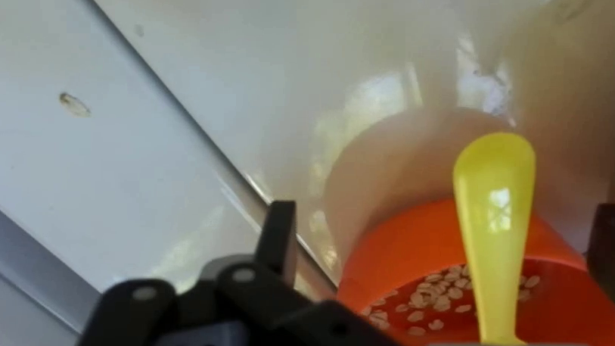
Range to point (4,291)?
Point (4,291) sits 291 mm from the camera.
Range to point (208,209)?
Point (208,209) sits 229 mm from the camera.
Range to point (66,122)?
Point (66,122) sits 203 mm from the camera.
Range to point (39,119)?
Point (39,119) sits 203 mm from the camera.
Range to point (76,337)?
Point (76,337) sits 319 mm from the camera.
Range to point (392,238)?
Point (392,238) sits 209 mm from the camera.
